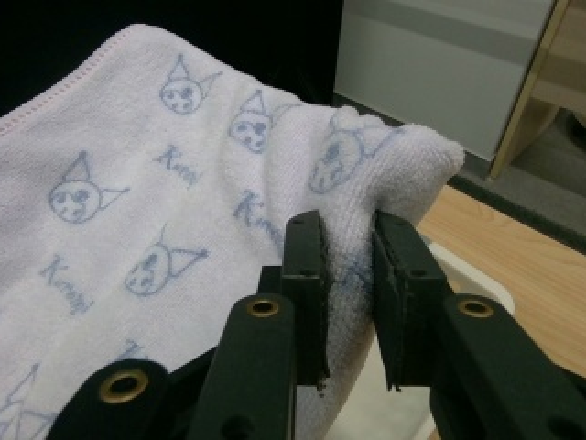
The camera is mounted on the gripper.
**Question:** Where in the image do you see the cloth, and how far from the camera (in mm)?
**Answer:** (350, 248), 93 mm

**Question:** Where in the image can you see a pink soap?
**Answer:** I don't see a pink soap.

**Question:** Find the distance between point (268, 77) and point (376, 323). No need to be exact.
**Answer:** Estimated: 1273 mm.

